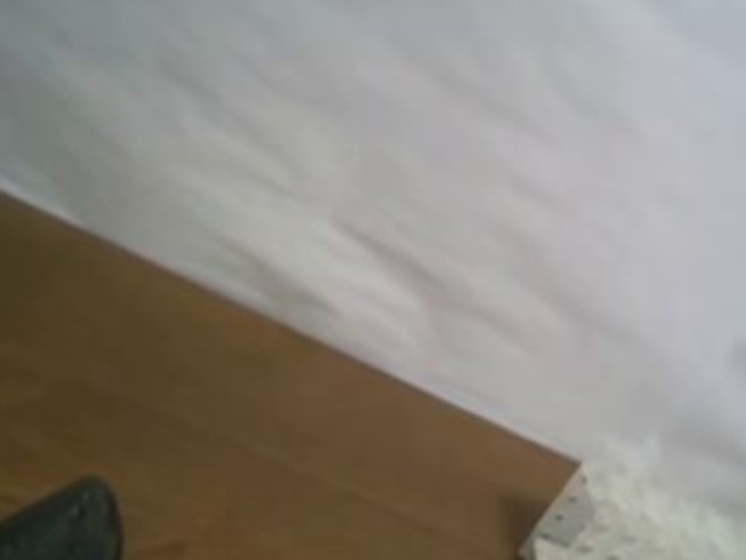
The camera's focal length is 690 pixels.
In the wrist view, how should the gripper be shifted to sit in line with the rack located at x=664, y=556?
The lateral and vertical move bringing the gripper in line with the rack located at x=664, y=556 is 12.5 cm to the right and 29.1 cm down.
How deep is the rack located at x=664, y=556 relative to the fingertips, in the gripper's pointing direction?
Along the gripper's pointing direction, the rack located at x=664, y=556 lies ahead of the fingertips by 25.3 cm.
